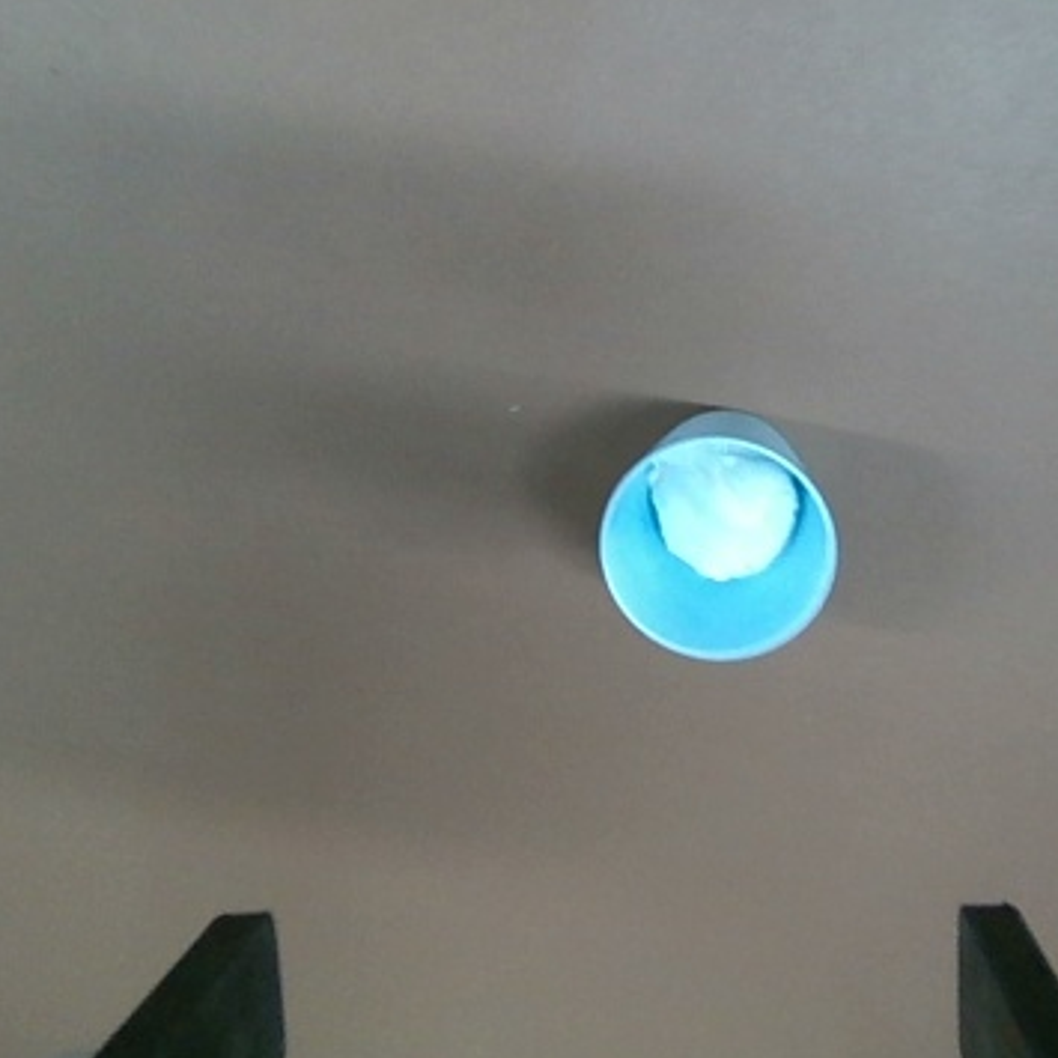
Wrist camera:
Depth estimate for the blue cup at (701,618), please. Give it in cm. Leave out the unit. 40.8
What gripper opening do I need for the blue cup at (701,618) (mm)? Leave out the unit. 84
